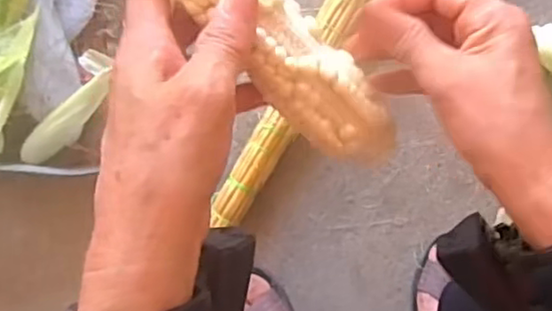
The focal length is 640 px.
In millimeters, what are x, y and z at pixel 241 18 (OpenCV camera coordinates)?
(-14, -61, 292)

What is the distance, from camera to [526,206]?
0.938 feet

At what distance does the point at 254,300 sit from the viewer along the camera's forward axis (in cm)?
73.3

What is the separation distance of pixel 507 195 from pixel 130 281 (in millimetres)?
166

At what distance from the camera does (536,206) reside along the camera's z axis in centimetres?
28.3

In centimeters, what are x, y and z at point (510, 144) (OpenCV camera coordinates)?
(10.7, -0.5, 27.9)

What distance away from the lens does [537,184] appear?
0.28 metres

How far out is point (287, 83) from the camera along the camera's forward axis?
32.0 centimetres

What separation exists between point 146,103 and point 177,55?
0.03m

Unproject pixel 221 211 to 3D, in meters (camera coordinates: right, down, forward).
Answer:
(-0.054, 0.060, 0.732)

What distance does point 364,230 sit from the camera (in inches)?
30.14

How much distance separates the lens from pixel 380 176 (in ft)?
2.49

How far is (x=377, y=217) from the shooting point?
0.76 metres

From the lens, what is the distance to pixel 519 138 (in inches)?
10.96
